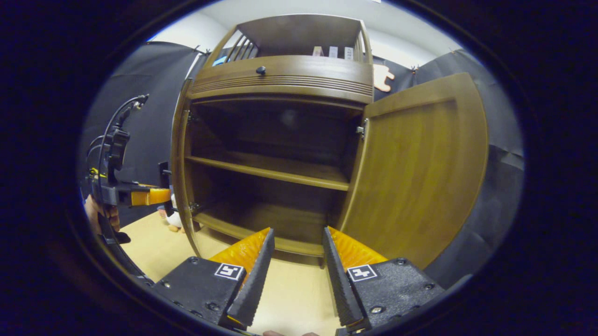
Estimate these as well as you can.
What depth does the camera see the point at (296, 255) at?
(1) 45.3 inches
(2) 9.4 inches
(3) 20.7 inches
(3) 20.7 inches
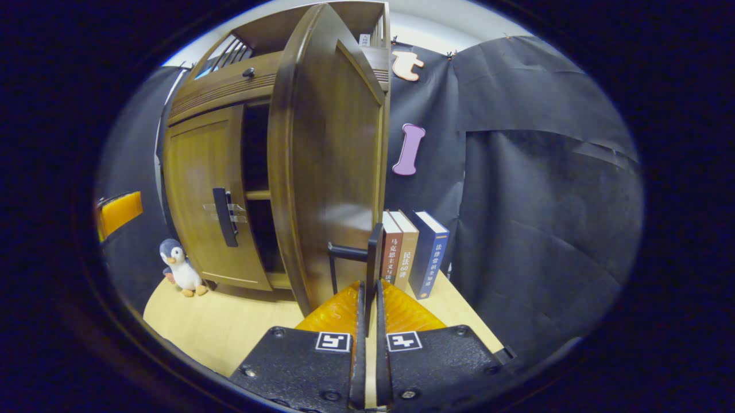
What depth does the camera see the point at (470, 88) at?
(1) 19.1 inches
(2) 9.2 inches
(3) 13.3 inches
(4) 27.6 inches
(4) 27.6 inches
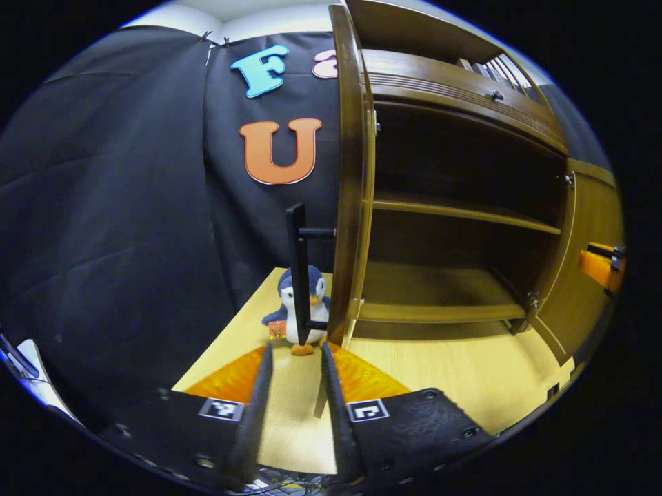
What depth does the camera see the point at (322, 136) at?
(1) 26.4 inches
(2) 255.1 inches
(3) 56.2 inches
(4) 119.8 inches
(1) 26.4 inches
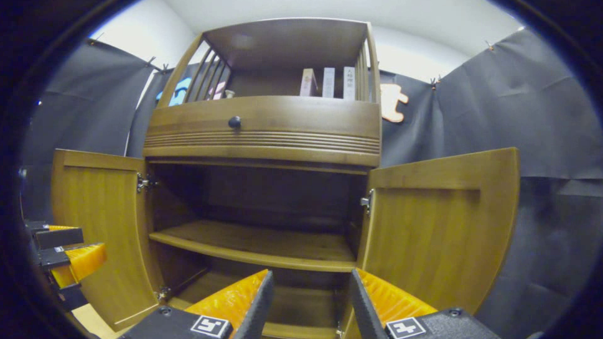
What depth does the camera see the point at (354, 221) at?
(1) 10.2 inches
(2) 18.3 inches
(2) 18.3 inches
